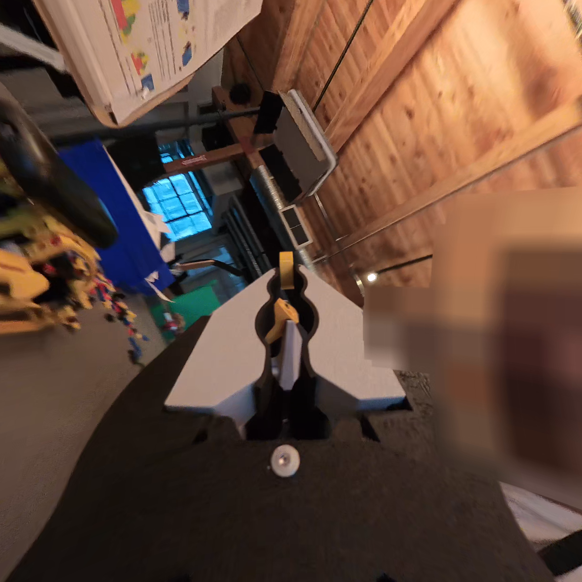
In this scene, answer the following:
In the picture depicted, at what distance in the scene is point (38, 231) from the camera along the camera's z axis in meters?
0.127

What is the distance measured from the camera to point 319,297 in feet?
0.346

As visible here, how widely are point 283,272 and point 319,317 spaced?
52 millimetres

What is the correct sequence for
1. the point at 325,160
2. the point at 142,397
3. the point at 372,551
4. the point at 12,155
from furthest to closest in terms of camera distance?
the point at 325,160
the point at 12,155
the point at 142,397
the point at 372,551

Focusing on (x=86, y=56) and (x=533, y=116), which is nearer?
(x=86, y=56)

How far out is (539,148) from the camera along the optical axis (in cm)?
168.8

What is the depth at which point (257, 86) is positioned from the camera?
4.219m

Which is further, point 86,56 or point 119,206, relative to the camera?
point 119,206

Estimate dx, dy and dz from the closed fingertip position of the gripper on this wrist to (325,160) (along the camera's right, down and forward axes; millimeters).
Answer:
(108, -399, 621)

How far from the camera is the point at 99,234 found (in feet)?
0.545

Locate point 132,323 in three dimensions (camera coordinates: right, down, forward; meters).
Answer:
(-0.304, 0.062, 0.469)

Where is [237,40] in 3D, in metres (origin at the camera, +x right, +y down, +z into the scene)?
(-0.846, -3.955, 3.860)

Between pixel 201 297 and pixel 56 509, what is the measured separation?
1503 millimetres

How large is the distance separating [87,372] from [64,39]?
0.380 meters

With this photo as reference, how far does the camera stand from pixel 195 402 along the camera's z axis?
2.54 inches

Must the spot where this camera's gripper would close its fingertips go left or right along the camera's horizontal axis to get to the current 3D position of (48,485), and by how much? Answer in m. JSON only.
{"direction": "left", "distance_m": 0.133}

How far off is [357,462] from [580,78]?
2.698 meters

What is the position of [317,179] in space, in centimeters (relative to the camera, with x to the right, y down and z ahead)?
(9.0, -38.0, 83.5)

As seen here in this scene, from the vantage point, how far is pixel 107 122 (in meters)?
0.413

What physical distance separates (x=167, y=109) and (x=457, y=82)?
4.806 m

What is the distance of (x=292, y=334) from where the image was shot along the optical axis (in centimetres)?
18.3

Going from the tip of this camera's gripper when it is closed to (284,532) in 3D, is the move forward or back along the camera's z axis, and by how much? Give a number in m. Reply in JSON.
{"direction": "back", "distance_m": 0.112}

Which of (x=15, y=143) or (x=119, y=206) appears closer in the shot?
(x=15, y=143)

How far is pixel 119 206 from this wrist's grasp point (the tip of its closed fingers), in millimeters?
485

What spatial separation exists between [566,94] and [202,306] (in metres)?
2.713

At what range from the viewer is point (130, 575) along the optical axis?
0.121 feet

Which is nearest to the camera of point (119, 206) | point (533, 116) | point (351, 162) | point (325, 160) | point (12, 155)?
point (12, 155)
